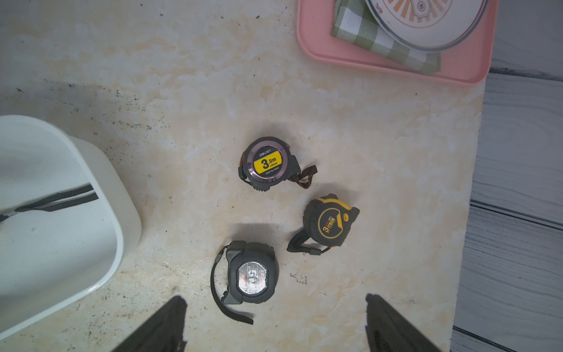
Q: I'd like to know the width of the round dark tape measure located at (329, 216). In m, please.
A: 0.061 meters.
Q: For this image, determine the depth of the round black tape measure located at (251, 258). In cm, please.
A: 24.0 centimeters.
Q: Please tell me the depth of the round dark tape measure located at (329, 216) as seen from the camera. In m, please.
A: 0.257 meters.
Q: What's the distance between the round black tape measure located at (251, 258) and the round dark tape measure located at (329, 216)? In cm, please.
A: 11.0 centimeters.
